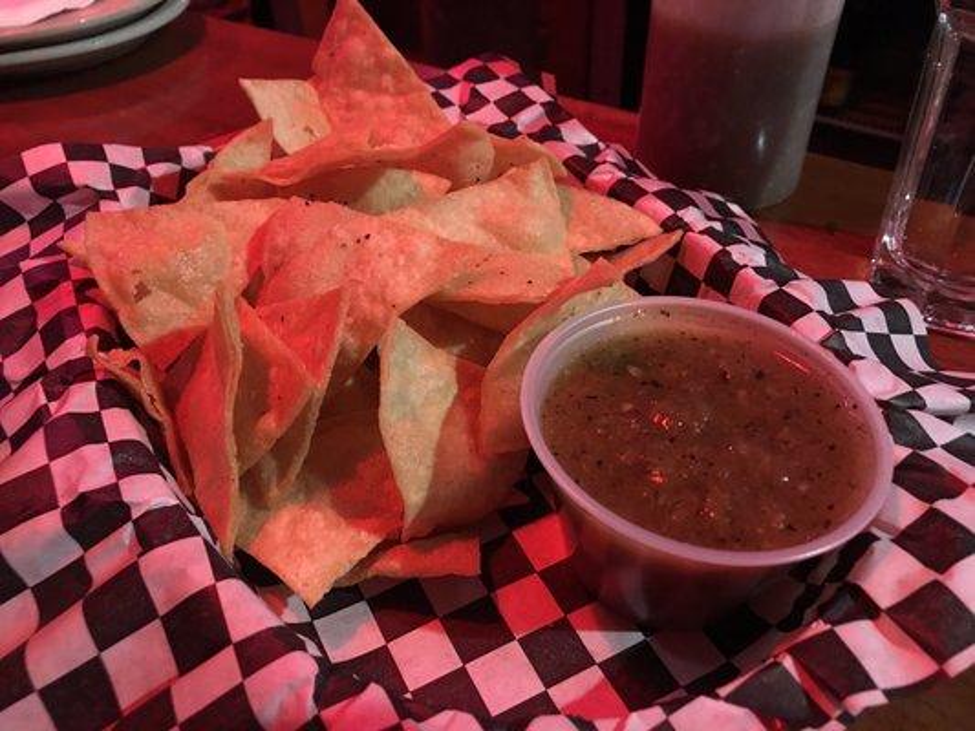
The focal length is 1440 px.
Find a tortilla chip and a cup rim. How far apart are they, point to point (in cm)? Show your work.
Tortilla chip: at (214, 423), depth ≈ 29.1 cm
Cup rim: at (688, 549), depth ≈ 26.8 cm
Difference in the image plane ≈ 9.5 cm
Depth difference = 29.1 - 26.8 = 2.3 cm
Distance = √(difference in the image plane² + depth difference²) = √(9.5² + 2.3²) = 9.8 cm
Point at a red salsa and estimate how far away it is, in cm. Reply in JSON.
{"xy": [707, 439], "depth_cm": 28.4}
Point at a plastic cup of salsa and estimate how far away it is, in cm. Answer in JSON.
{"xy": [657, 556], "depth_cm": 27.3}
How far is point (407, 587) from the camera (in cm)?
30.4
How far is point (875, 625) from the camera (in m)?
0.265
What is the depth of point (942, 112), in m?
0.364
